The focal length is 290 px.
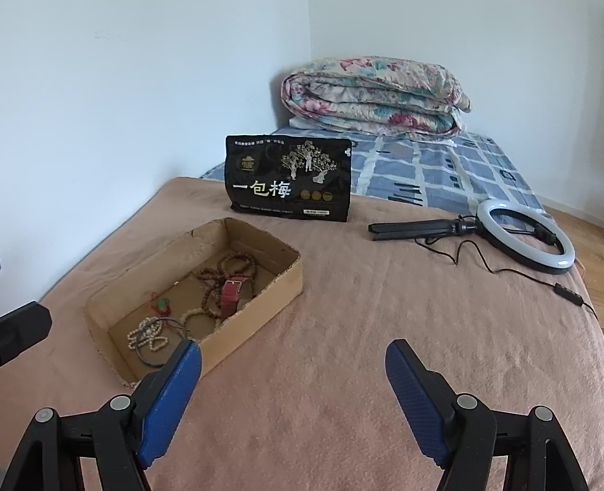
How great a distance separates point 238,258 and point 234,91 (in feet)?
2.29

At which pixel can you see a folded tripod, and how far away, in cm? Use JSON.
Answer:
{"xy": [419, 230], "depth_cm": 48.2}

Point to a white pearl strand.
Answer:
[148,337]

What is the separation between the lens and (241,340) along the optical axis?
1.045 feet

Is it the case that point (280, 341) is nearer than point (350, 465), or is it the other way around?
point (350, 465)

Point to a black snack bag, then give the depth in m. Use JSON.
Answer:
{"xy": [290, 180], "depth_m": 0.520}

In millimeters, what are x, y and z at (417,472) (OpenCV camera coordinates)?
(109, 205, 192)

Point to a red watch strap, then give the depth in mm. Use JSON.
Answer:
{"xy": [231, 299], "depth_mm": 308}

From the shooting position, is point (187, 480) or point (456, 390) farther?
point (456, 390)

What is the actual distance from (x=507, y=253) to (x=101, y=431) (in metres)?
0.58

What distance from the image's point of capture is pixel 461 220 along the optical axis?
0.49 meters

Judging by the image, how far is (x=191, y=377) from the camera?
96 mm

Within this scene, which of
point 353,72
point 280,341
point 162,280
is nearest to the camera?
point 280,341

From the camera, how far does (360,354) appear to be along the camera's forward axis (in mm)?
308

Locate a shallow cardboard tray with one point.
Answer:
[271,282]

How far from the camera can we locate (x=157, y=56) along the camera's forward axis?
1.776 feet

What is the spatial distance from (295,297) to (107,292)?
0.26m

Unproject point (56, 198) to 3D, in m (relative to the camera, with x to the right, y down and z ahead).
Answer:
(-0.465, -0.100, 0.407)

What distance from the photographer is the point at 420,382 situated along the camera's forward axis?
0.265 feet

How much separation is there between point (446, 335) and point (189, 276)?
1.208 feet

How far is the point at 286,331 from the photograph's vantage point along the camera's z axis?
0.34 meters

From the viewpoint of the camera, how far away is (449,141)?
1.03 metres
